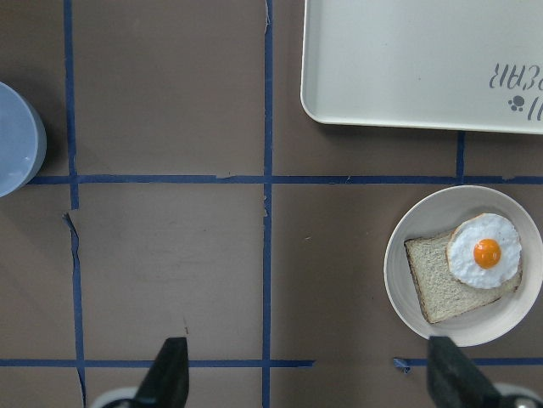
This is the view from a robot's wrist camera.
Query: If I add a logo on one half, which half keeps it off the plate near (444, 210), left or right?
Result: left
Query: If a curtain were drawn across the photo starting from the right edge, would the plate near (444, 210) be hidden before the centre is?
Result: yes
